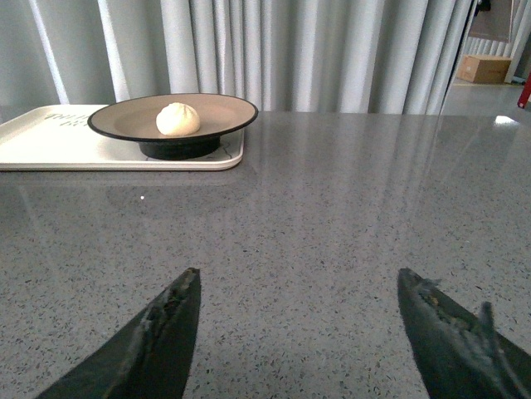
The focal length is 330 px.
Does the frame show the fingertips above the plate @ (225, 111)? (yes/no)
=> No.
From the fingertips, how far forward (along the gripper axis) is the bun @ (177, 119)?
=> Looks like 35.4 centimeters.
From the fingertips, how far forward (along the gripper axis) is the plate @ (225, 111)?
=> Looks like 43.8 centimeters.
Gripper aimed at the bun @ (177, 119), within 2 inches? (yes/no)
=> No.
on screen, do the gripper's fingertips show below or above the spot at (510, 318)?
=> The gripper's fingertips appear above the spot at (510, 318) in the image.
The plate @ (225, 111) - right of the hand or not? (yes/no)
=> No.
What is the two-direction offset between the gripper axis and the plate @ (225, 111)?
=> Go 7.2 centimeters left and 6.4 centimeters down.
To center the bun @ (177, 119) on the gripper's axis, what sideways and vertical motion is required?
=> Go 12.6 centimeters left and 5.2 centimeters down.
